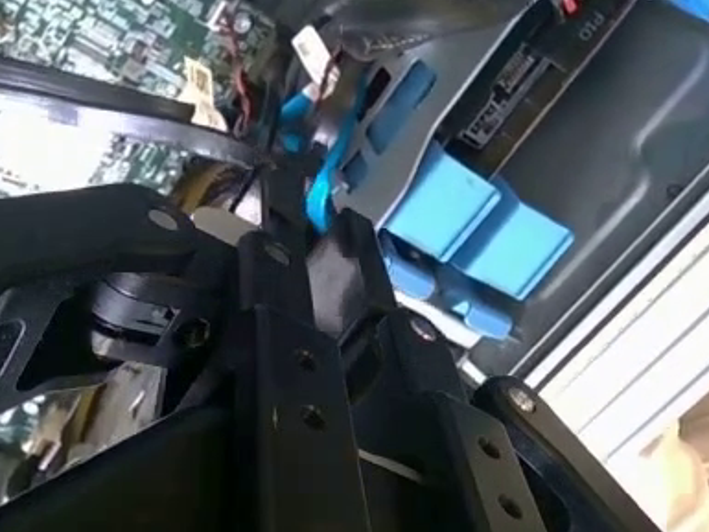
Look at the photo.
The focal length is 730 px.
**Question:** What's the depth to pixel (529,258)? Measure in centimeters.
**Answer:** 22

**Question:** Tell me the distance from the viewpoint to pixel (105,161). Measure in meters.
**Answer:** 0.31

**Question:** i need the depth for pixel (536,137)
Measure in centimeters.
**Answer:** 28

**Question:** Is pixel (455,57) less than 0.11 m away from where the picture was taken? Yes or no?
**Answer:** no

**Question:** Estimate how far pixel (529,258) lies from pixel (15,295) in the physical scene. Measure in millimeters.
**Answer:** 163

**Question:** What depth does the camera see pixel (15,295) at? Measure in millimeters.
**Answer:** 84

